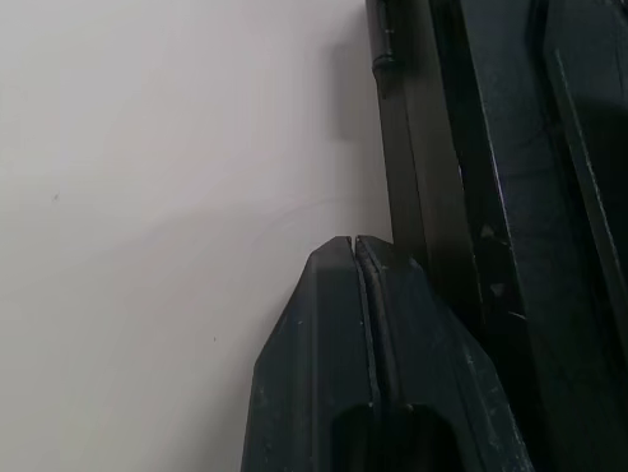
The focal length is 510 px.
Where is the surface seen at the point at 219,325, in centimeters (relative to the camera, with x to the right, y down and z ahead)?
(-1.8, 1.7, 9.4)

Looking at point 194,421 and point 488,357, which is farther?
point 194,421

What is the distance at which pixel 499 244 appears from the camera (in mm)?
76

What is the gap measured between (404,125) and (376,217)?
2.1cm

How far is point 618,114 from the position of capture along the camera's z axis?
0.298ft

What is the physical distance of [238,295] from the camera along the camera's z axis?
9.7 cm

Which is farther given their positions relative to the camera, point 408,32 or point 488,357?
point 408,32

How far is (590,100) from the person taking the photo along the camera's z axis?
0.091 metres

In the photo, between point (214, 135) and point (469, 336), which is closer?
point (469, 336)

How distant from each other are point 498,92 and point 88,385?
0.285 ft

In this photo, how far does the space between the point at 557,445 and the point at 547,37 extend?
0.071 m

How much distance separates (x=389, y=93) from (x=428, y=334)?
0.058m

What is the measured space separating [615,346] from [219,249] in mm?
69

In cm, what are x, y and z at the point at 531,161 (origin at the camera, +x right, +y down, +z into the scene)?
(3.6, -1.2, 8.2)

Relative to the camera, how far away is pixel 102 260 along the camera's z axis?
3.70 inches

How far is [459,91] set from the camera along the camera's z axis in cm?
8.6

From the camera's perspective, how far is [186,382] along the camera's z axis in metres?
0.090

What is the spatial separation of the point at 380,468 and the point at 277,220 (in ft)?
0.179

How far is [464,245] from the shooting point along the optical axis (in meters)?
0.077

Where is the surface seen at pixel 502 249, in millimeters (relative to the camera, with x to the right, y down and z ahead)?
(28, 2, 76)

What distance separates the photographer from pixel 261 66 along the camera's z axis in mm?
115
